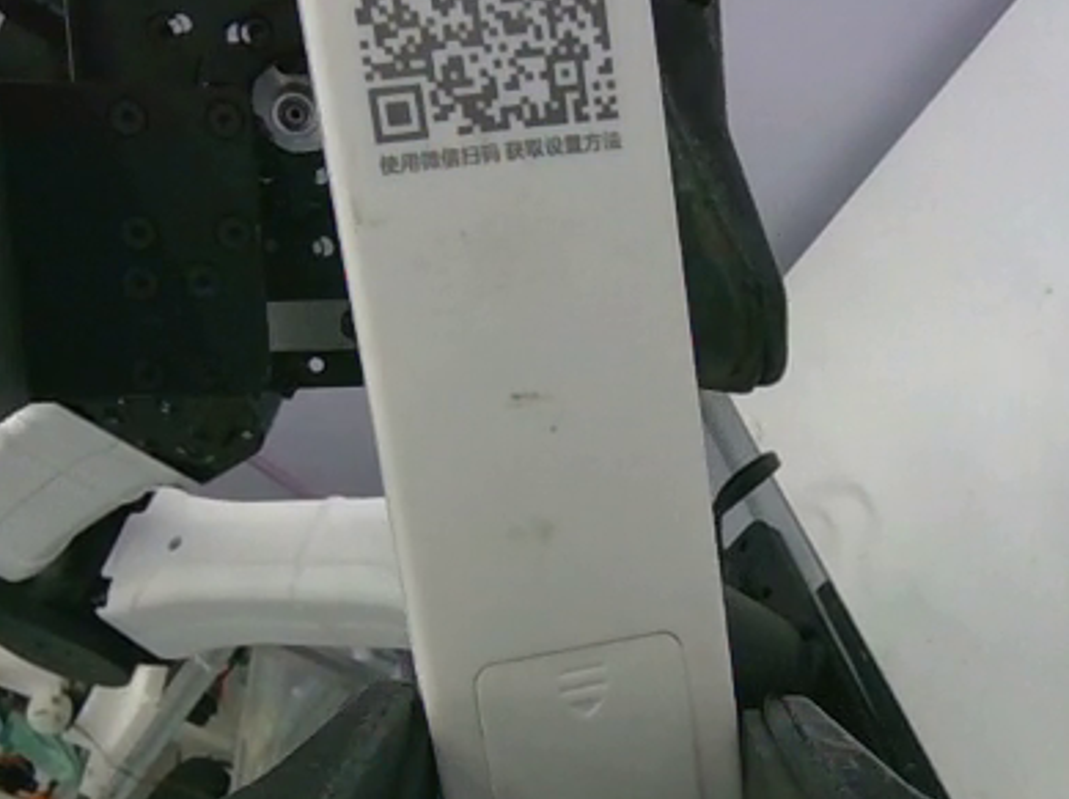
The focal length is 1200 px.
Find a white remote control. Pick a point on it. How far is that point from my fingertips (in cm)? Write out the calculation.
Where the fingertips would meet: pixel (590, 710), depth ≈ 14.9 cm
White remote control: pixel (474, 9), depth ≈ 11.9 cm
Forward = object depth − fingertip depth = 11.9 − 14.9 = -3.0 cm
Right of the fingertips ≈ -1.1 cm
Down from the fingertips ≈ -7.4 cm
Total distance = √(forward² + right² + down²) = √((-3.0)² + (-1.1)² + (-7.4)²) = 8.1 cm
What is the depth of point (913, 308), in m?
0.570
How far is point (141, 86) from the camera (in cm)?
19.0
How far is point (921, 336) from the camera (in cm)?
55.3
